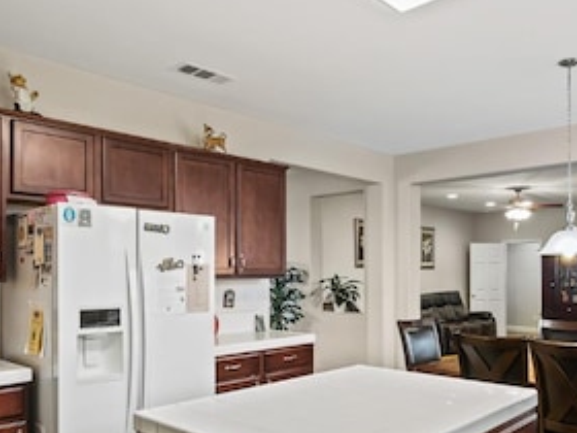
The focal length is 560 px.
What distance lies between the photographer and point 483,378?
10.4 ft

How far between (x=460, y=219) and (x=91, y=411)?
8393 mm

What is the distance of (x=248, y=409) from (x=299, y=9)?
6.14ft

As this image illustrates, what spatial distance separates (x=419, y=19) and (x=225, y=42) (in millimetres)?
1052

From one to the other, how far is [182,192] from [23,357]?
1.43 meters

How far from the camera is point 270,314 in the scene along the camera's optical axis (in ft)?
17.1

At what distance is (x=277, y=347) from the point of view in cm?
394

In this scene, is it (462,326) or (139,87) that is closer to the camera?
(139,87)

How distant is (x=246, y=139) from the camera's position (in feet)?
15.1

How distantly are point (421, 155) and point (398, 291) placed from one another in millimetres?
1429

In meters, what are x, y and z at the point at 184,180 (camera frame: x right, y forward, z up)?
(-0.68, 3.92, 0.23)

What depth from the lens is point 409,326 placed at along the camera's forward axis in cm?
402

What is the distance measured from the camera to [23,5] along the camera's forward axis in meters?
2.86

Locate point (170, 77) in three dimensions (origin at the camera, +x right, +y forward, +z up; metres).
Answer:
(-0.73, 3.79, 0.87)

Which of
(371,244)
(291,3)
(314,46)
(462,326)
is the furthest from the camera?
(462,326)

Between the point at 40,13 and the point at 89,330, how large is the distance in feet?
5.10

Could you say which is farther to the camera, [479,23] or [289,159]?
[289,159]

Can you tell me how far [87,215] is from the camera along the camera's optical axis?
2848 millimetres

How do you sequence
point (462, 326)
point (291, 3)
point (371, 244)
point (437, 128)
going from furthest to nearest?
point (462, 326) > point (371, 244) > point (437, 128) > point (291, 3)

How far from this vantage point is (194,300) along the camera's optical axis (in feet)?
10.5

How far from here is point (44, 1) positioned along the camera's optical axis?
2.81 meters

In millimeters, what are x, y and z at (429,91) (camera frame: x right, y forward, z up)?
(999, 3920, 851)

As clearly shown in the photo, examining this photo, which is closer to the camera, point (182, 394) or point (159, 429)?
point (159, 429)
